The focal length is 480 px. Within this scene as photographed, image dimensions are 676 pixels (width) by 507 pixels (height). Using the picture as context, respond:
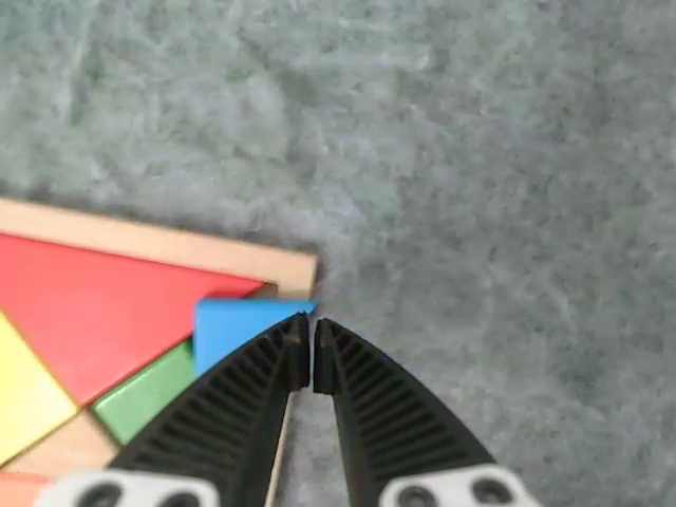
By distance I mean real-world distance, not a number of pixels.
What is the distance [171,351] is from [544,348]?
121mm

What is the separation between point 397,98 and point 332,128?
2.3 centimetres

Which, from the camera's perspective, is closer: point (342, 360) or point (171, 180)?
point (342, 360)

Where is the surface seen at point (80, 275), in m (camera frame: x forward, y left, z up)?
(0.148, 0.077, -0.008)

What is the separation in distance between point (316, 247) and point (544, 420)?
97 millimetres

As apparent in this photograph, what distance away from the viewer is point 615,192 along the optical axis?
0.15m

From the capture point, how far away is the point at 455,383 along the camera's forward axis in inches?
6.36

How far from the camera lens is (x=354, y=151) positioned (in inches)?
6.02

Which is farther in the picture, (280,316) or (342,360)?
(280,316)

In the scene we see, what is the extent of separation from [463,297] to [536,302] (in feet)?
0.08

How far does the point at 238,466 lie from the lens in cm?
8.0

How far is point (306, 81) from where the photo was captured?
151 mm

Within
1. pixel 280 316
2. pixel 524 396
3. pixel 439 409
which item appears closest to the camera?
pixel 439 409

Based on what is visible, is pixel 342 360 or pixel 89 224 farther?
pixel 89 224

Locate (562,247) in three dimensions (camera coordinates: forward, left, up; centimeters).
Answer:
(15.7, -7.5, 0.0)

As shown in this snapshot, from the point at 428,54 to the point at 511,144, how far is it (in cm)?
3.9

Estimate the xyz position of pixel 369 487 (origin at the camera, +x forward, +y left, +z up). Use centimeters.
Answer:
(7.9, -0.6, -3.9)

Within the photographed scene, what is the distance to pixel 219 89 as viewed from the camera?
0.495 feet

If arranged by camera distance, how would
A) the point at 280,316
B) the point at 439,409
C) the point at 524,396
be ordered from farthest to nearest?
1. the point at 524,396
2. the point at 280,316
3. the point at 439,409

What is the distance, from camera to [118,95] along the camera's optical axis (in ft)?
0.50

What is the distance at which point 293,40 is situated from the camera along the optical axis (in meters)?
0.15

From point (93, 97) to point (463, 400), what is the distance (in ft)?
0.51

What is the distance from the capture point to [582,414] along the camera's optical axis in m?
0.16
